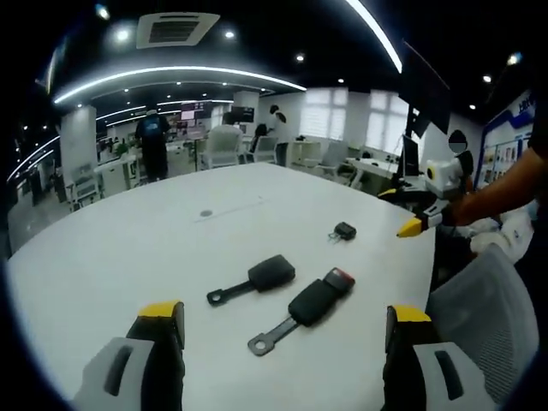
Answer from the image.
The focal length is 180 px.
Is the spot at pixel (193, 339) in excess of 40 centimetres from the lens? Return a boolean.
false
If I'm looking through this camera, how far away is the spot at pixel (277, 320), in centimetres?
24.4 centimetres
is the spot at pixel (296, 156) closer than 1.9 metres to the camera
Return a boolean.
false
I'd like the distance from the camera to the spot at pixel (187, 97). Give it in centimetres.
447.0 centimetres
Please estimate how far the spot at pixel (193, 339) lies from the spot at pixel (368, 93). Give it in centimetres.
553.9 centimetres
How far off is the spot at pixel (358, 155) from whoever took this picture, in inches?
150.3 inches
